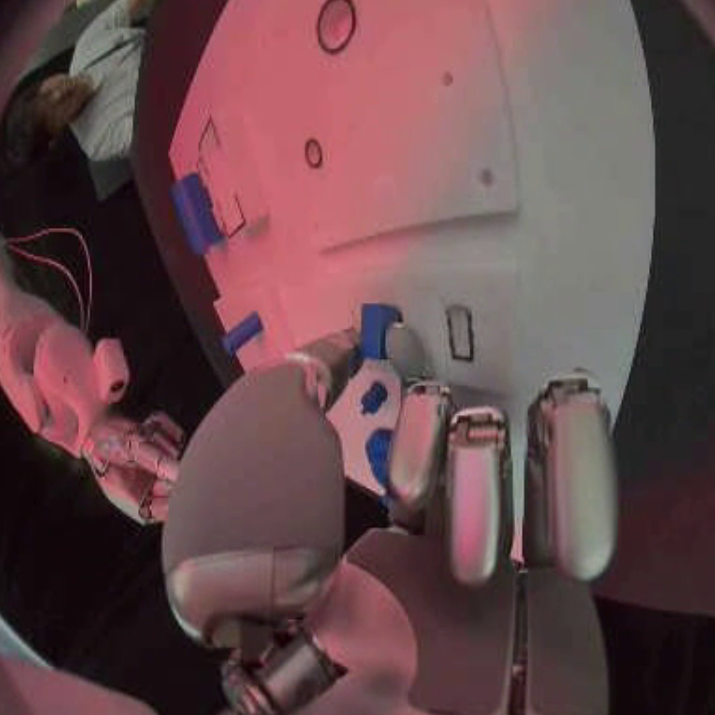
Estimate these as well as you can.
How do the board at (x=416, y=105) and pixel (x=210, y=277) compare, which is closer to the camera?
the board at (x=416, y=105)

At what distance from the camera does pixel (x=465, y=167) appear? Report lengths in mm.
approx. 78 mm

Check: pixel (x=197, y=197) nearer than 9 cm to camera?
nope

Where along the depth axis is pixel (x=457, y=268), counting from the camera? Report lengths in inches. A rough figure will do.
approx. 4 in

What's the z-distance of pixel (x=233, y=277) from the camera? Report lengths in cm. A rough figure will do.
approx. 25 cm

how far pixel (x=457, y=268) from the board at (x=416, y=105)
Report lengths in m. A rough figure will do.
approx. 0.05 m

